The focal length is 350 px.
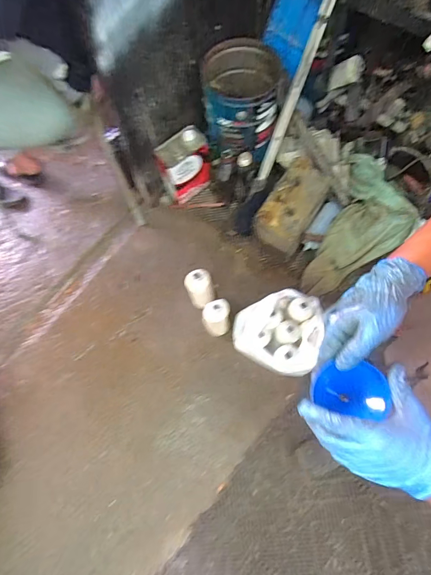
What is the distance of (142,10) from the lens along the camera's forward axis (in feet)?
3.506

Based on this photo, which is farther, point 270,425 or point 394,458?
point 270,425

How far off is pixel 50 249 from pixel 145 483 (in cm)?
105.1

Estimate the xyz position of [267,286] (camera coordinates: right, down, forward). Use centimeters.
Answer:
(22.3, 0.5, 147.5)

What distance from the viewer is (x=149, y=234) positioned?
5.095 feet

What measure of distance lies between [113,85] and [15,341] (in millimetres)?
1002

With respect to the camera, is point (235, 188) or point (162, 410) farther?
point (235, 188)

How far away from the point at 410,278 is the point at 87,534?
4.220ft

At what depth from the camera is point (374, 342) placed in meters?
0.371

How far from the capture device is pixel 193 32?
1276 mm

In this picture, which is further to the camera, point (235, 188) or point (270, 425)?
point (235, 188)

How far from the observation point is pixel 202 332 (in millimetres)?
1406

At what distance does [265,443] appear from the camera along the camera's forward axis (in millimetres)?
1159

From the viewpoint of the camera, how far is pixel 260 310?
1254 millimetres

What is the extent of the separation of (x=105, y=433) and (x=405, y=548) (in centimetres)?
109.5

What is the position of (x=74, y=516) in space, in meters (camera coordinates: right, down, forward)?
(-0.492, 0.800, 1.114)

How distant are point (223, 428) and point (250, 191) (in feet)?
3.146

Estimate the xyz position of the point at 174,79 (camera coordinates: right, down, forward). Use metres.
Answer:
(-0.140, -0.709, 1.326)

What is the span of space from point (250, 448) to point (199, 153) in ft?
3.626

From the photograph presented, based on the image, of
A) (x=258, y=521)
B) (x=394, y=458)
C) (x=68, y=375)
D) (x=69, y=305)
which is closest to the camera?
(x=394, y=458)

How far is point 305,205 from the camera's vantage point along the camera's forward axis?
127.3 centimetres

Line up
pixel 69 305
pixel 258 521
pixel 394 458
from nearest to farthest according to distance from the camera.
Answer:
pixel 394 458 < pixel 258 521 < pixel 69 305

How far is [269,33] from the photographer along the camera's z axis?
141.8 cm
